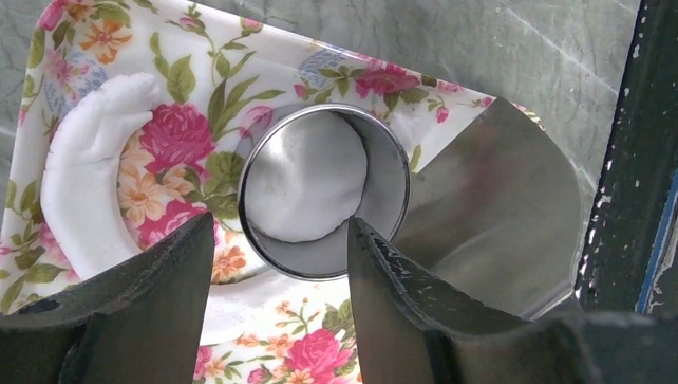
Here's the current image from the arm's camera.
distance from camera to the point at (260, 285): 19.1 cm
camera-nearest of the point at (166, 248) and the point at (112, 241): the point at (166, 248)
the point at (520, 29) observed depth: 21.4 cm
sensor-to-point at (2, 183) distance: 14.3 cm
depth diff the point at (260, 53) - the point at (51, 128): 2.3 cm
